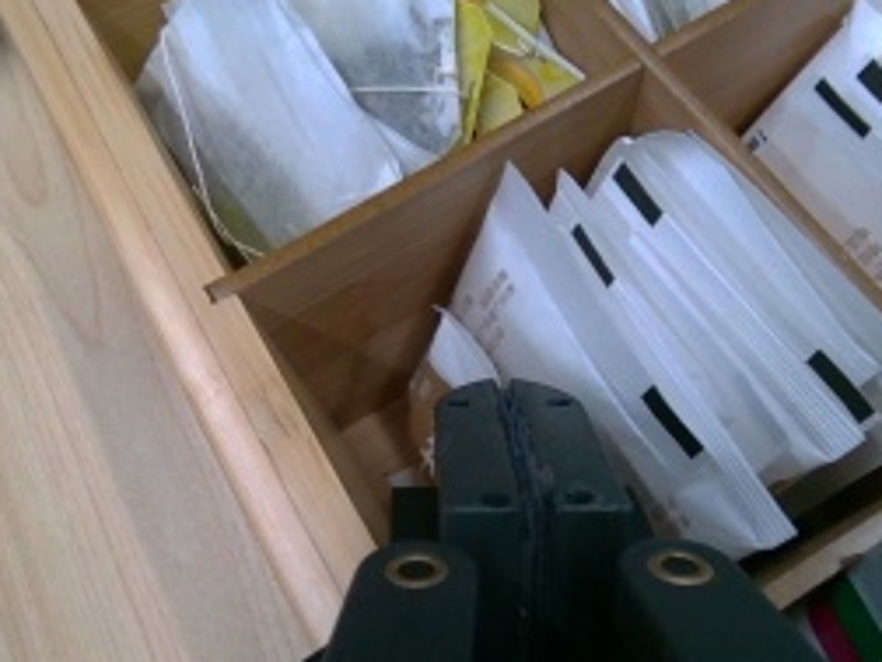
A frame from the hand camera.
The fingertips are 2 inches off the tabletop.
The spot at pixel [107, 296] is 0 inches above the tabletop.
